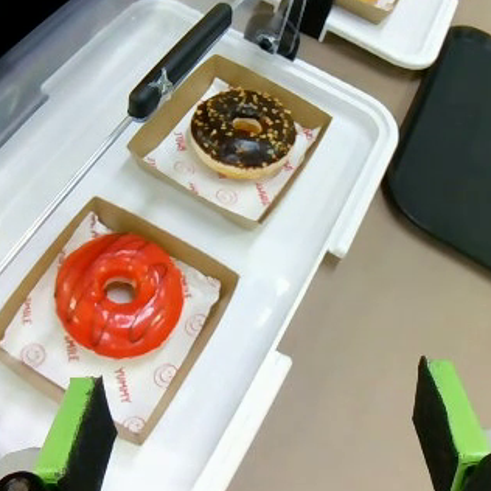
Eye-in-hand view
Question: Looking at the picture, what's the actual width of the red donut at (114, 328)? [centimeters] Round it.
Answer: The true width of the red donut at (114, 328) is 9 centimetres.

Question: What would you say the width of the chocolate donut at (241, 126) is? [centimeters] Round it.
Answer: Side to side, the width of the chocolate donut at (241, 126) is about 9 centimetres.

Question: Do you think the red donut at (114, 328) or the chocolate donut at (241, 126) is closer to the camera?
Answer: Comparing the red donut at (114, 328) and the chocolate donut at (241, 126), the smaller distance from the camera belongs to the red donut.

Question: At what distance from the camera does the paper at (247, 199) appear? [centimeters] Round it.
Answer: The distance between the lens and the paper at (247, 199) is 48 centimetres.

